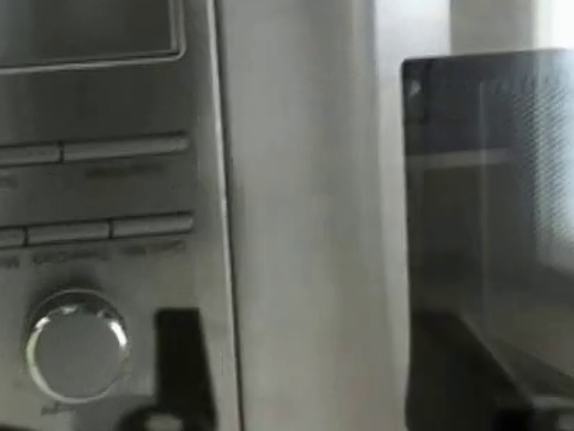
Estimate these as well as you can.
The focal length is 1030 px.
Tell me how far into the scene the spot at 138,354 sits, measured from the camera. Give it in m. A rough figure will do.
I'd say 0.27 m.

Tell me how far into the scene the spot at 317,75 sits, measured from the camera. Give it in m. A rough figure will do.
I'd say 0.28 m.

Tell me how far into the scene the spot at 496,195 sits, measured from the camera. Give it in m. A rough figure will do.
I'd say 0.30 m.

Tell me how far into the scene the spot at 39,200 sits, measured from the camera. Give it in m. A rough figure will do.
I'd say 0.26 m.

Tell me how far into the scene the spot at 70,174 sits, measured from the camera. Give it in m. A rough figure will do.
I'd say 0.26 m.

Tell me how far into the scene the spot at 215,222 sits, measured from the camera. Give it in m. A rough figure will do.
I'd say 0.28 m.

